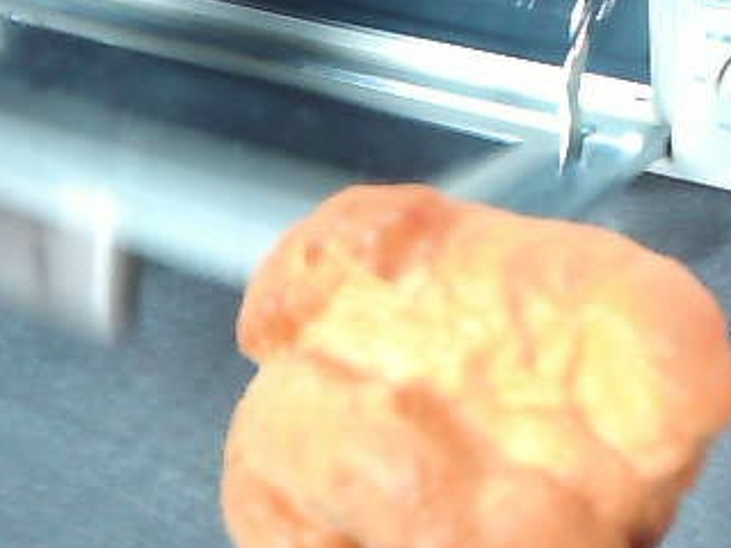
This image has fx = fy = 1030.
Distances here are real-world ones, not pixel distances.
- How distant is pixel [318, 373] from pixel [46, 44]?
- 39.4 centimeters.
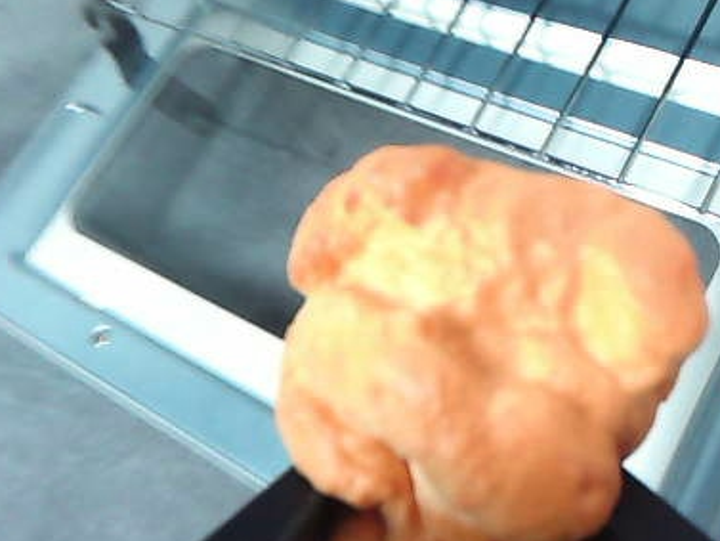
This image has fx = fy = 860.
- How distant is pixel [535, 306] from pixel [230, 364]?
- 20.3 centimeters.
